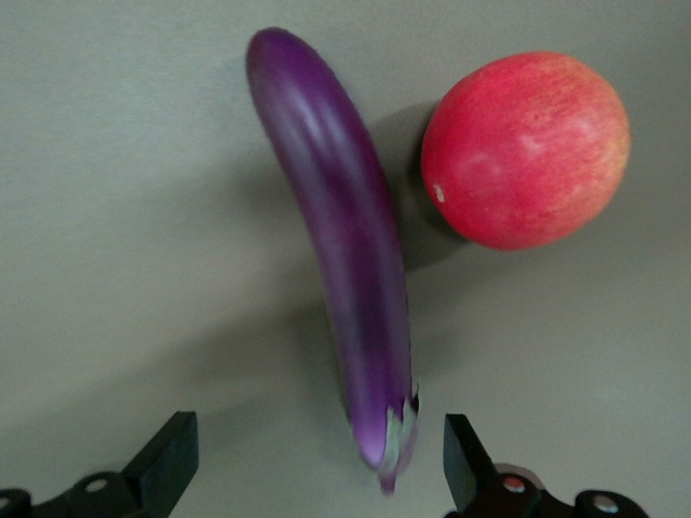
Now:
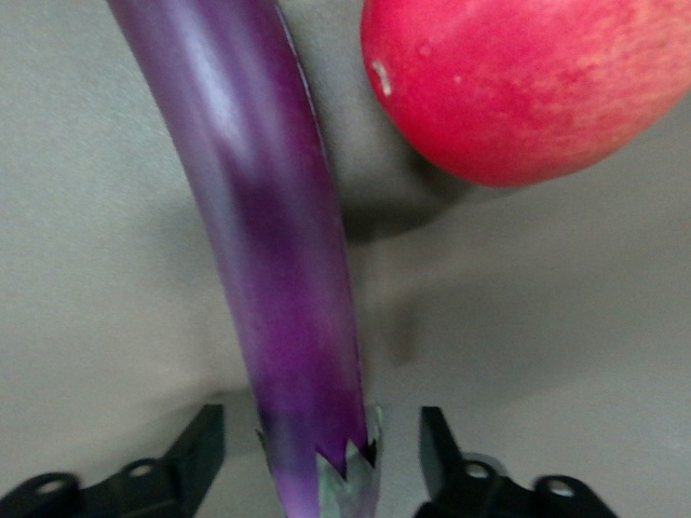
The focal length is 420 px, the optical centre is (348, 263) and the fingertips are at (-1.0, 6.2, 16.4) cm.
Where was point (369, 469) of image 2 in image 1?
[414, 417]
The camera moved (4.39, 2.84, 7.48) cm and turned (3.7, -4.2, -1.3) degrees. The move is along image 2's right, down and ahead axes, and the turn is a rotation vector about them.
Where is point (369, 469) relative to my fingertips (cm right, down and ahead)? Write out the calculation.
Same point in image 1: (414, 417)
Lens distortion: small
Without the rotation = (414, 417) rotated by (-3.7, 4.2, 1.3) degrees = (444, 453)
Shift in x = 444 - 369 = 75 px
Pixels from centre = 444 - 348 = 96 px
Depth = (focal length × move right - pixels from centre × move ahead) / shift = (420 × 4.39 - 96 × 7.48) / 75 = (1843.8 - 718.08) / 75 = 1125.72 / 75 = 15.0 cm
Right of the camera = (x - centre x) × depth / focal length = (369 - 348) × 15.0 / 420 = 0.8 cm
Down from the camera = (y - centre y) × depth / focal length = (469 - 263) × 15.0 / 420 = 7.4 cm
Offset = (right, down, depth) - fingertips = (0.8, 7.4, 15.0) - (-1.0, 6.2, 16.4) = (1.8, 1.2, -1.4) cm
Between the fingers? maybe
